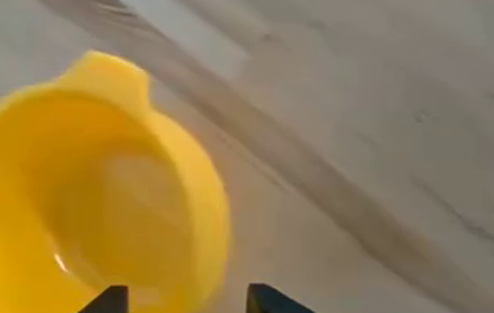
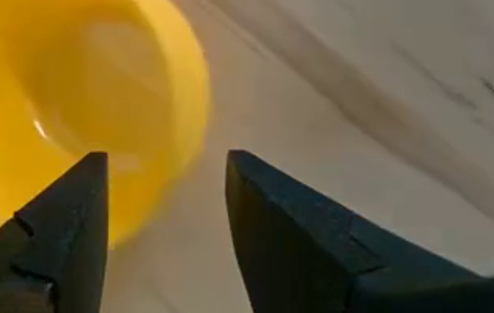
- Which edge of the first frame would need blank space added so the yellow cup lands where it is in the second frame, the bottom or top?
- bottom
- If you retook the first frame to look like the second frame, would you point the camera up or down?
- down
